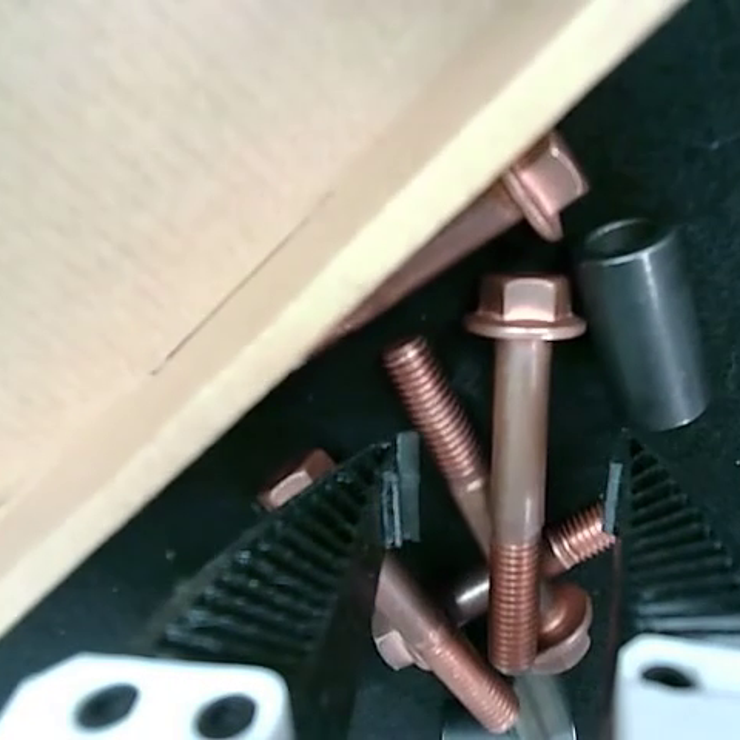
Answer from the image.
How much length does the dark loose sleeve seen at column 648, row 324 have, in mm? 39
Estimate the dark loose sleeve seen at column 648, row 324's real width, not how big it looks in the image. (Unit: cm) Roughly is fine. 2
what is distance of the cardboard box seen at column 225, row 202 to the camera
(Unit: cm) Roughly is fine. 12
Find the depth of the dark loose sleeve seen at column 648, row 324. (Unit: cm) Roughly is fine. 12
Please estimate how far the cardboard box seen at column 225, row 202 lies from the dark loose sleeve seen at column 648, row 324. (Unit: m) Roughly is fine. 0.07
